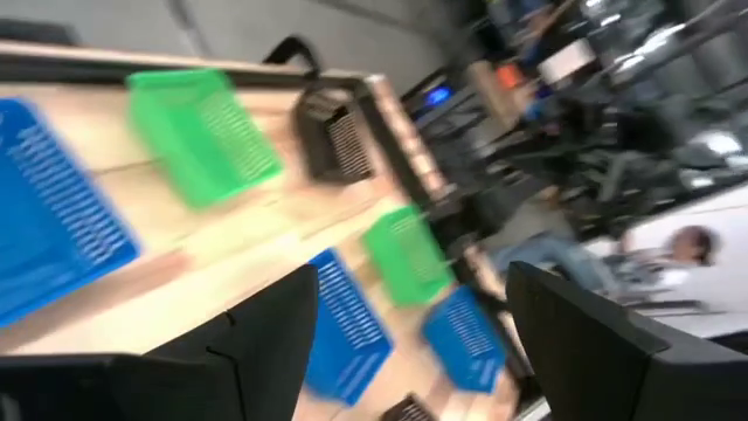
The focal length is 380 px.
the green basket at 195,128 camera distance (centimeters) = 47.6
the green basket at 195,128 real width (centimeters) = 11.7
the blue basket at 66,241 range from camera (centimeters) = 32.1
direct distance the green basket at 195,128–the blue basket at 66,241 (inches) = 8.2
